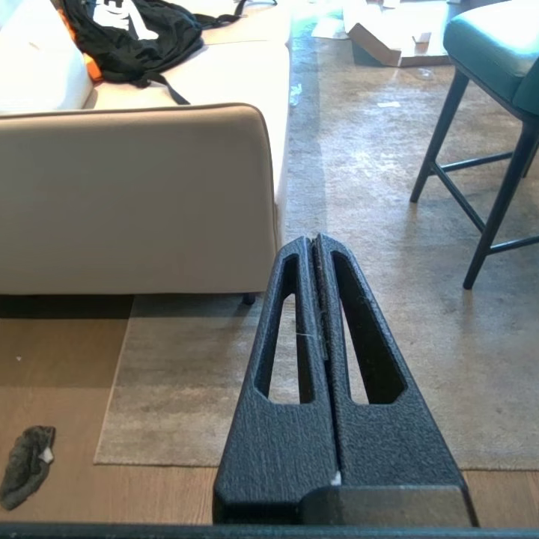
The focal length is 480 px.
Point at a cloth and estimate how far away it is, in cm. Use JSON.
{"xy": [28, 463], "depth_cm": 112.2}
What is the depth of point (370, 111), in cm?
187.9
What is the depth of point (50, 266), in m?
1.164
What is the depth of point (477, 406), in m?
1.155
